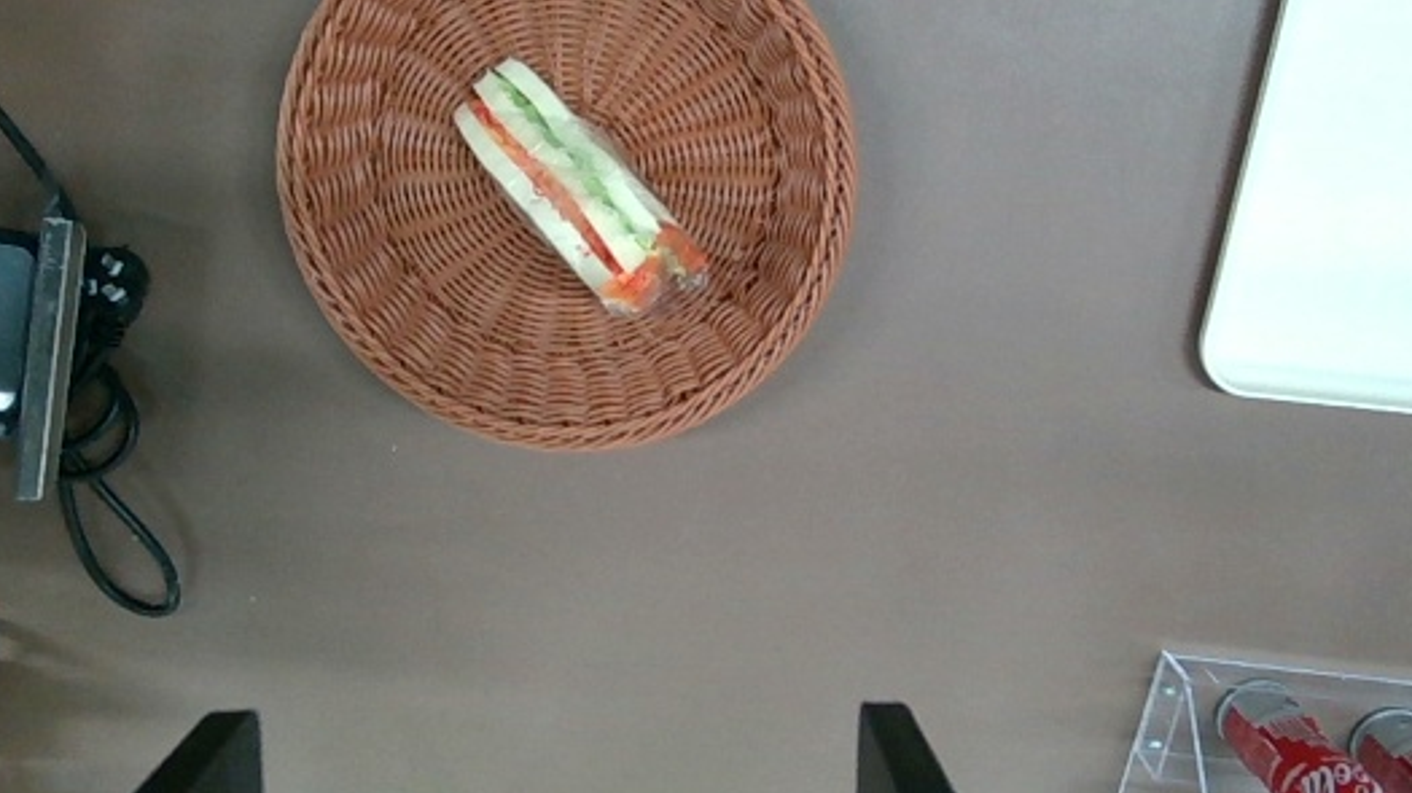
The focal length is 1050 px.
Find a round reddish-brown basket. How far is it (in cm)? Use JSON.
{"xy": [377, 111], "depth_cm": 55.5}
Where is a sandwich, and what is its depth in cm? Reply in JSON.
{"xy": [579, 186], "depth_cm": 49.9}
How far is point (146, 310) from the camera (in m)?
0.59
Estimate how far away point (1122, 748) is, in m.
0.67
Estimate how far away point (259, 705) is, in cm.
64.6
